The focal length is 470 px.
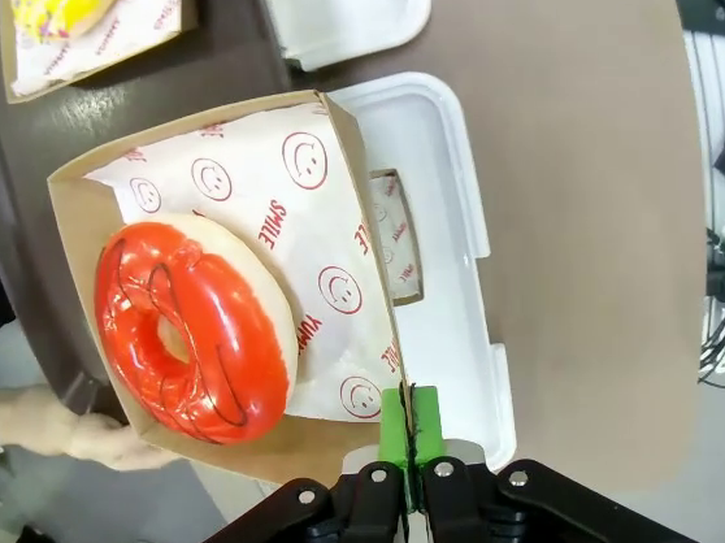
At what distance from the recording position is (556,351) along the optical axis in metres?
0.49

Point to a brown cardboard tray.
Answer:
(83,190)

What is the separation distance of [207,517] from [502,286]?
6.440ft

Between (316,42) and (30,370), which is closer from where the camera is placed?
(316,42)

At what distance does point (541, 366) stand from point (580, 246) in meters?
0.14

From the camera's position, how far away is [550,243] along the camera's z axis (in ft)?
1.48

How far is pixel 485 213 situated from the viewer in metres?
0.45

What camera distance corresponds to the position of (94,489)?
6.009 feet

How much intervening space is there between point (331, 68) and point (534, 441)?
482mm

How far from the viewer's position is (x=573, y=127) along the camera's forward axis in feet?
1.35

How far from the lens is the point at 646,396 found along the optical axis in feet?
1.67

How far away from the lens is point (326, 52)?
1.231ft

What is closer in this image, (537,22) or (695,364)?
(537,22)

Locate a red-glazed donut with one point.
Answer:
(195, 333)

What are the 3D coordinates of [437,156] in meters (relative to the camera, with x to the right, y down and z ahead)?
(0.068, -0.106, 0.421)

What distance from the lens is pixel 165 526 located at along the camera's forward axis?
6.203ft

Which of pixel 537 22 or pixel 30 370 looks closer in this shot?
pixel 537 22

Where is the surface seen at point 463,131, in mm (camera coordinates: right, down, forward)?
(92, -129, 415)

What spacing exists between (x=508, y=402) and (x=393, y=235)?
0.24 meters
